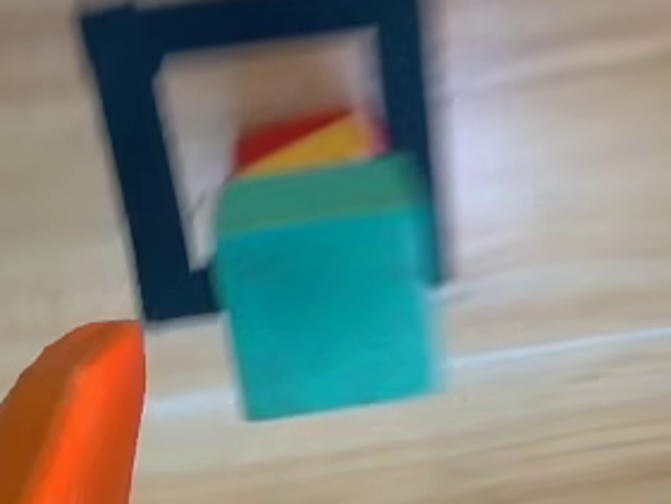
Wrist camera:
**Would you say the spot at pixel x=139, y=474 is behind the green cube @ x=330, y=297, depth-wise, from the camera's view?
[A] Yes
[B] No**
[A]

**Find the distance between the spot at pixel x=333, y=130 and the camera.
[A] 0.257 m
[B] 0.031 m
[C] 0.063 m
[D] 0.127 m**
[A]

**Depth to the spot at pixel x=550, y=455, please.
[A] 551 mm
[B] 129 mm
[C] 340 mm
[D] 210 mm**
[C]

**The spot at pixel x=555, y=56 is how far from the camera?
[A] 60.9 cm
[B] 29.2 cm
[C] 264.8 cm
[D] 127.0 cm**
[B]

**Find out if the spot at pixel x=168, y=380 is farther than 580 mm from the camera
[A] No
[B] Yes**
[A]

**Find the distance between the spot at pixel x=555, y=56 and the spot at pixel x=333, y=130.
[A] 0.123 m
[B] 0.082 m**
[B]

